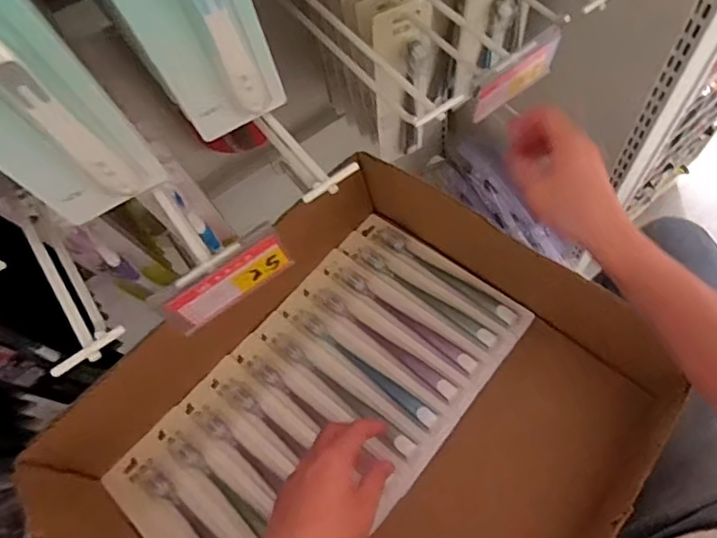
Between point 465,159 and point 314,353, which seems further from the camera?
point 465,159

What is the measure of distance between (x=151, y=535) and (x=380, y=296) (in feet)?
0.986

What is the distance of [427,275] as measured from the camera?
59.8 cm

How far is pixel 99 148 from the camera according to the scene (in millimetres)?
304

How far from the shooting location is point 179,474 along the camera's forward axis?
1.809 ft

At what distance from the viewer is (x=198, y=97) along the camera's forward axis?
0.338m

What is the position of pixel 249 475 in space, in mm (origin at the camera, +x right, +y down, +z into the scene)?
(-97, 194, 540)

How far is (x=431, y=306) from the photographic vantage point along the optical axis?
578 millimetres

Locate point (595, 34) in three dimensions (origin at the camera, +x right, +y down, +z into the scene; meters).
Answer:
(0.315, -0.311, 0.659)

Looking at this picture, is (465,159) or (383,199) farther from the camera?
(465,159)

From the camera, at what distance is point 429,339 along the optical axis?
0.560 m

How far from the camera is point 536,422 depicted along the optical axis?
50.4 cm

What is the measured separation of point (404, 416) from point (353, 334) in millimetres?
105

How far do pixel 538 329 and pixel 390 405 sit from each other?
168 millimetres

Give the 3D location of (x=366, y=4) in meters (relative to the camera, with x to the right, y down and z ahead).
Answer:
(0.009, -0.230, 0.465)

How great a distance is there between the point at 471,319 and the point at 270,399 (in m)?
0.218

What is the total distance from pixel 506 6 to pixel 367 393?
1.325 feet

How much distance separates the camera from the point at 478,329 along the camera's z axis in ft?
1.804

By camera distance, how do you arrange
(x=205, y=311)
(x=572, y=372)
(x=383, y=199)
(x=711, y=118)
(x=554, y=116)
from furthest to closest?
(x=711, y=118) > (x=383, y=199) > (x=572, y=372) > (x=554, y=116) > (x=205, y=311)

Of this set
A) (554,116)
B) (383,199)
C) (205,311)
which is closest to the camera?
(205,311)

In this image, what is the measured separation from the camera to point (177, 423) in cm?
58.5

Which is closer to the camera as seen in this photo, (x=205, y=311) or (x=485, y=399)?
(x=205, y=311)

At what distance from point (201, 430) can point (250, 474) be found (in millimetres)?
67
